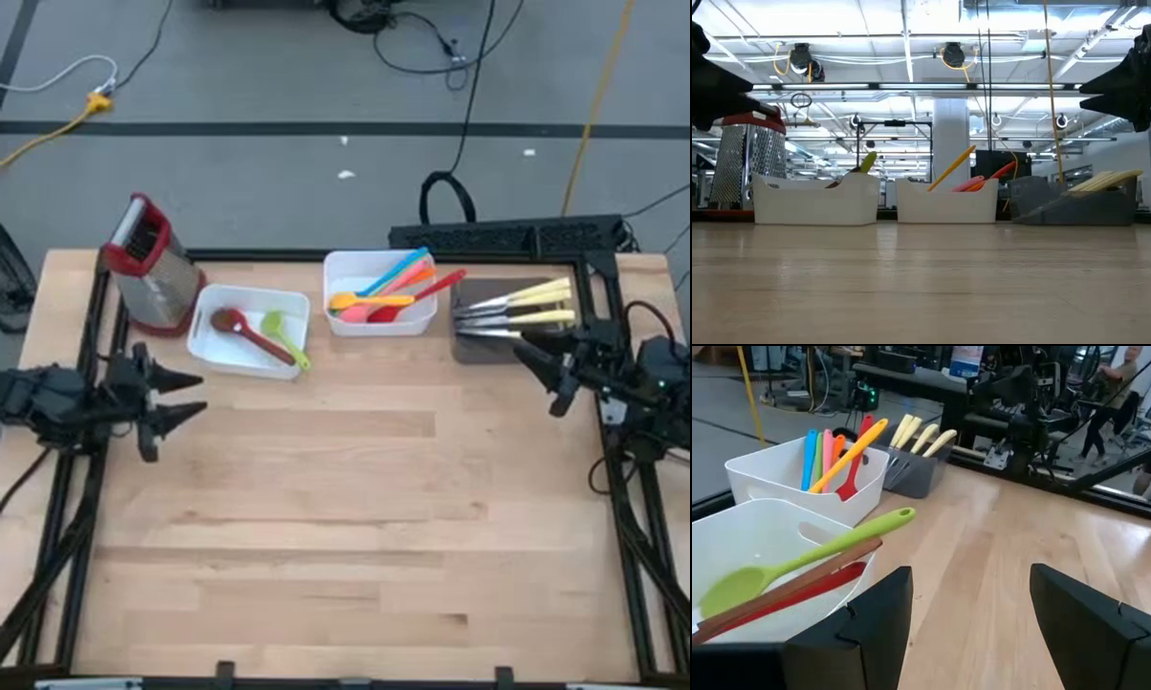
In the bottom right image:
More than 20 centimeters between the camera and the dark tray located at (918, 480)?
Yes.
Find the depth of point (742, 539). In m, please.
0.315 meters.
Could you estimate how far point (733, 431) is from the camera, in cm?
323.0 centimeters.
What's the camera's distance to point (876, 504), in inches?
20.0 inches.
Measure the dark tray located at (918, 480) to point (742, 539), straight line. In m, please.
0.304 meters.
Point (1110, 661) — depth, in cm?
6.1 centimeters.
